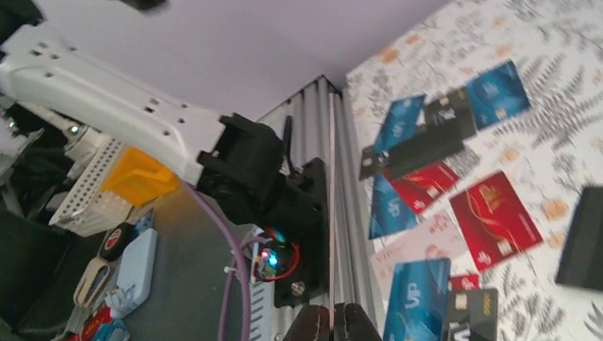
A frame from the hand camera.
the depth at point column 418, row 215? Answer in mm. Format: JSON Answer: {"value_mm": 410}
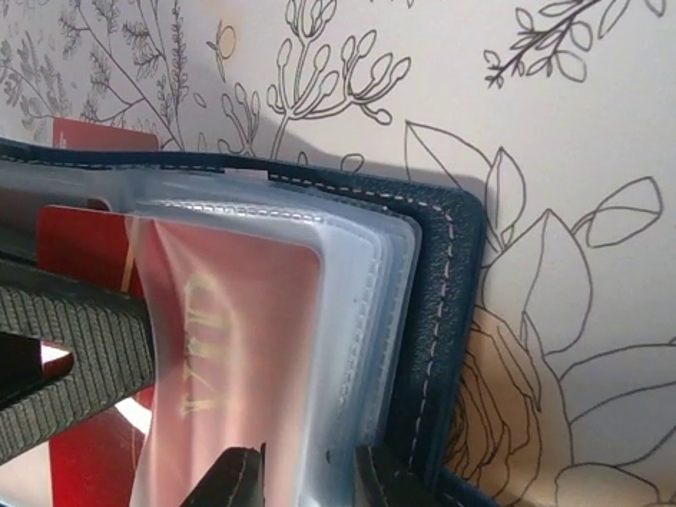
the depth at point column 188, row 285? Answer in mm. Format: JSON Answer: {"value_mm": 114}
